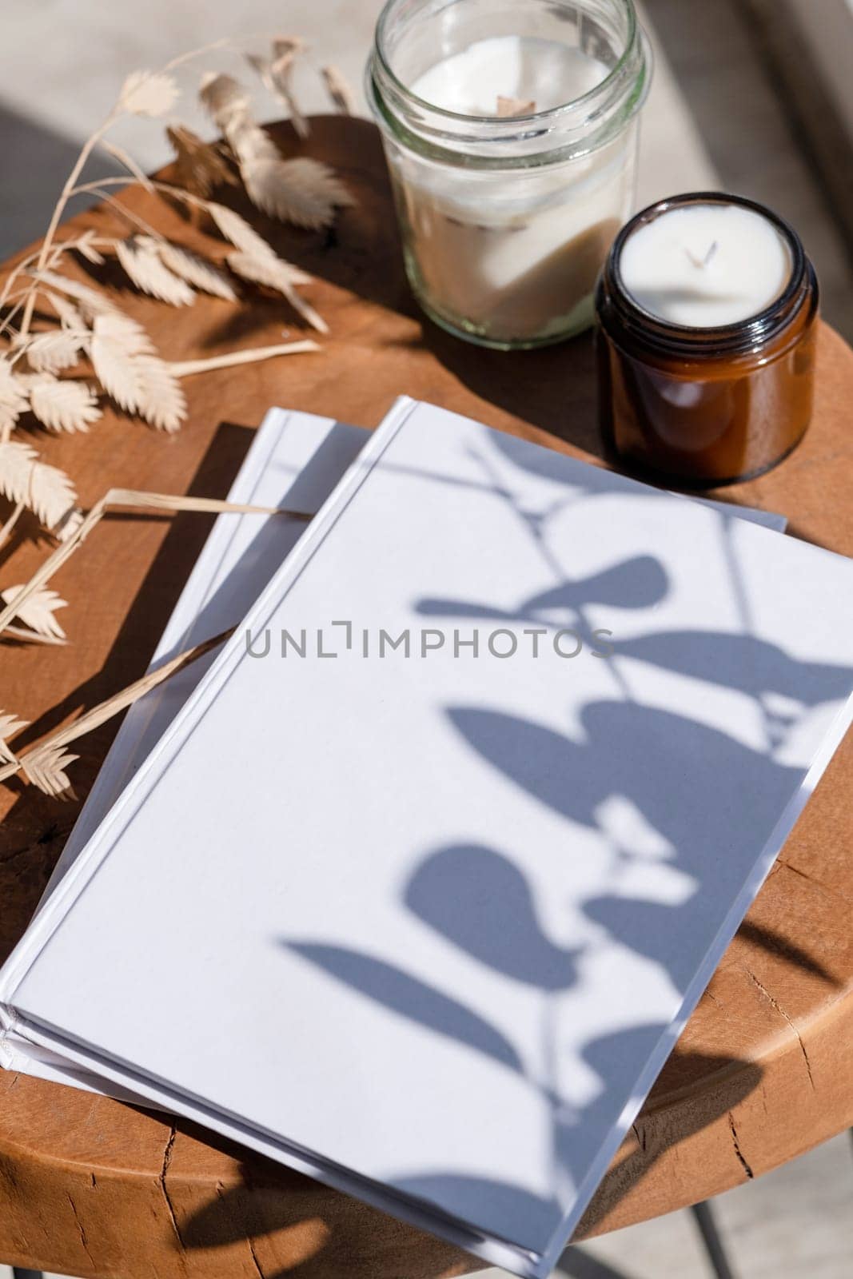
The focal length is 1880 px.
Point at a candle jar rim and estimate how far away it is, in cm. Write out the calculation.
Pixel: (709, 334)
Edges: (603, 280), (808, 291)
Span in the image = √((808 − 603)² + (291 − 280)²) = 205 px
True span ≈ 6.4 cm
Distance = focal length × true span ÷ span in the image = 1880 × 6.4 ÷ 205 = 58.7 cm
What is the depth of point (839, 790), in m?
0.584
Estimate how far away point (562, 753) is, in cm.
55.5
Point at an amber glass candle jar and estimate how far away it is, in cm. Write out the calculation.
Pixel: (706, 339)
Edges: (699, 485), (714, 193)
Span in the image = √((714 − 699)² + (485 − 193)²) = 292 px
True span ≈ 9.3 cm
Distance = focal length × true span ÷ span in the image = 1880 × 9.3 ÷ 292 = 59.9 cm
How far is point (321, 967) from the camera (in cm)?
53.2
